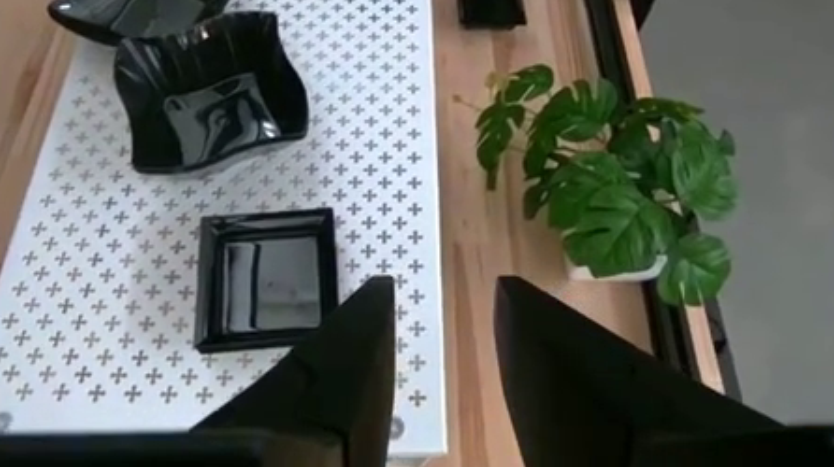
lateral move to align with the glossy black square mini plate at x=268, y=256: Left 7.0 cm.
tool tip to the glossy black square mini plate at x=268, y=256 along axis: 16.0 cm.
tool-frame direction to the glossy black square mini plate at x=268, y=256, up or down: Down.
